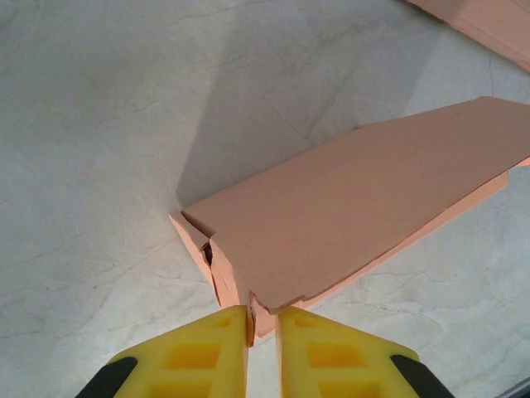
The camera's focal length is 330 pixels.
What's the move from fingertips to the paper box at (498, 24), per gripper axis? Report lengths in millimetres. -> 197 mm to the right, then 86 mm up, then 236 mm forward.
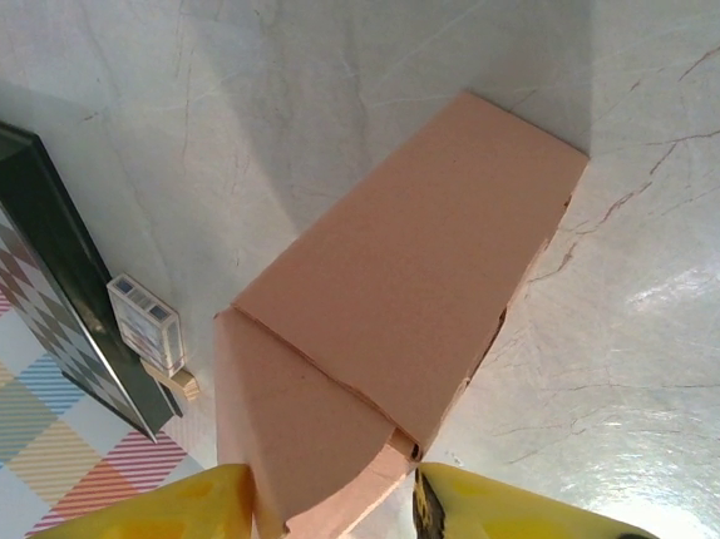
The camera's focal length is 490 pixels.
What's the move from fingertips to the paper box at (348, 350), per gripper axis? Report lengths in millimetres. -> 3 mm to the right, then 26 mm up, then 7 mm forward.
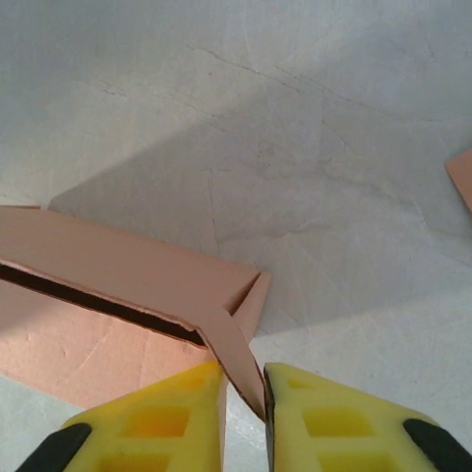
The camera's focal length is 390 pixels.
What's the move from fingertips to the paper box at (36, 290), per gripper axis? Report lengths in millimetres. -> 59 mm to the left, then 10 mm up, then 24 mm forward.
